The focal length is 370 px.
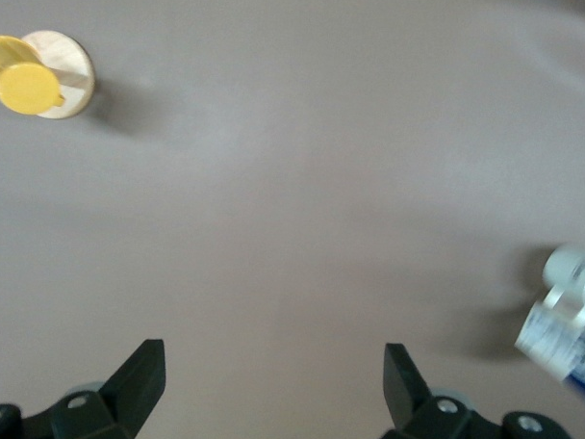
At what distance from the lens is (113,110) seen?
0.59 meters

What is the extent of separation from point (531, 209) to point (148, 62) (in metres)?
0.65

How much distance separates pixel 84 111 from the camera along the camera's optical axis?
597 mm

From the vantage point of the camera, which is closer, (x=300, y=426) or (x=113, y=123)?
(x=113, y=123)

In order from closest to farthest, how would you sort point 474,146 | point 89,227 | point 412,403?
1. point 412,403
2. point 474,146
3. point 89,227

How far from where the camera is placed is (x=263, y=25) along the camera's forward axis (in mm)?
566

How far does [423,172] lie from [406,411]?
0.52m

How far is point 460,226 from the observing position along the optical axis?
0.59 meters

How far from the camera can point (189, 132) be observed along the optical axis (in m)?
0.59

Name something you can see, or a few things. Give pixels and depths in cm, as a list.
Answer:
- cup (572, 270): 54.2 cm
- milk (566, 340): 54.5 cm

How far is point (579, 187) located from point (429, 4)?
0.37m

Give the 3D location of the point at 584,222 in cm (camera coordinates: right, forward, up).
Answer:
(46.6, 58.2, -0.5)

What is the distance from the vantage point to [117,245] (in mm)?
625

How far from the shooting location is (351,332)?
0.62m

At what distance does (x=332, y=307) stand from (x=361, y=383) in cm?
14.6

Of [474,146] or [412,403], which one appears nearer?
[412,403]

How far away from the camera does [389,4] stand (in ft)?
1.81

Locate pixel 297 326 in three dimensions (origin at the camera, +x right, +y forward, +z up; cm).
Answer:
(0.9, 62.8, -18.1)
